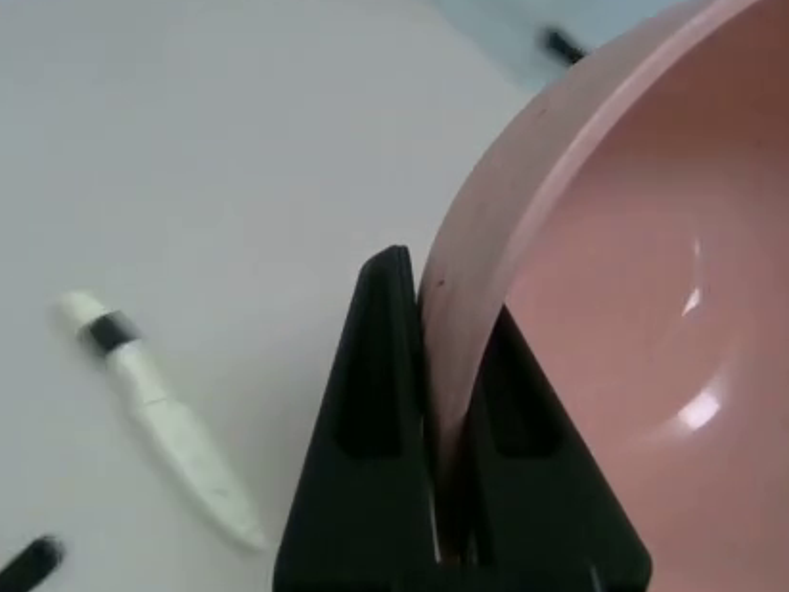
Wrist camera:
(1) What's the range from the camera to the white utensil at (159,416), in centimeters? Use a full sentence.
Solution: In this image, the depth of the white utensil at (159,416) is roughly 38.1 cm.
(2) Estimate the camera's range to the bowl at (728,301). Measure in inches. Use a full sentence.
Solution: From the viewpoint of this photo, the bowl at (728,301) is 6.1 in away.
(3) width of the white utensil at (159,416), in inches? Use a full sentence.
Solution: The white utensil at (159,416) measures 1.2 in across.
